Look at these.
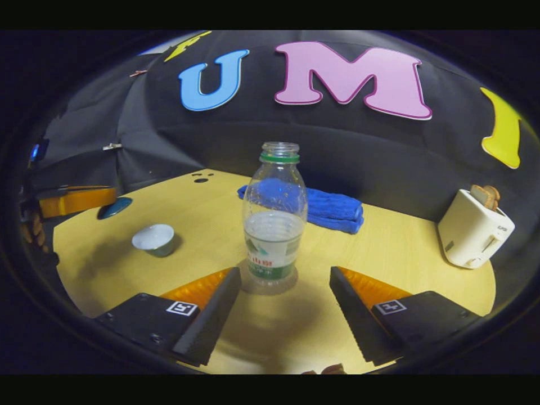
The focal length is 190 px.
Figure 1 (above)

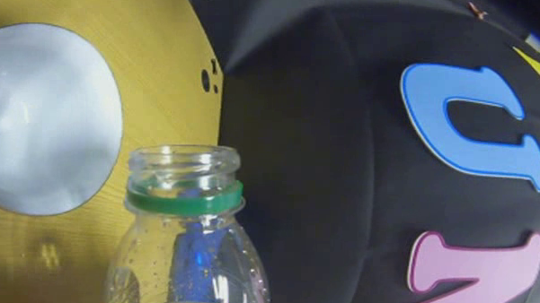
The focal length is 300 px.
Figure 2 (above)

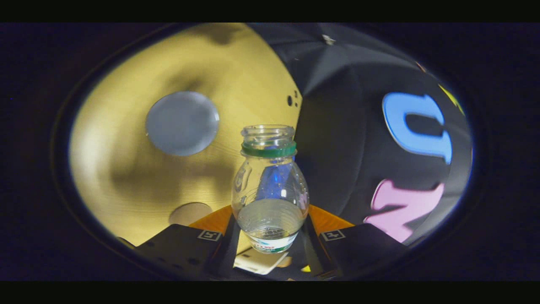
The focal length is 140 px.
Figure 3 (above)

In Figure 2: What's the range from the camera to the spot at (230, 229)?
9.1 centimetres
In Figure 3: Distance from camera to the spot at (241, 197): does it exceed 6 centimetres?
yes
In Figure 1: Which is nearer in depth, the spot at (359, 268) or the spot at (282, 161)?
the spot at (282, 161)
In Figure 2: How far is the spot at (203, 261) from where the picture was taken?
8.1 centimetres
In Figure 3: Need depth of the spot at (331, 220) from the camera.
9.7 centimetres
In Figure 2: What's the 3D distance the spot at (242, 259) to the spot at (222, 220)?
1.7 centimetres
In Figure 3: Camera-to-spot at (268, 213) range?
9.3 centimetres
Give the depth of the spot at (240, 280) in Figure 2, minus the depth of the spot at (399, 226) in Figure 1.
-31.7 centimetres
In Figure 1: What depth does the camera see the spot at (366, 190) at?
49.4 centimetres
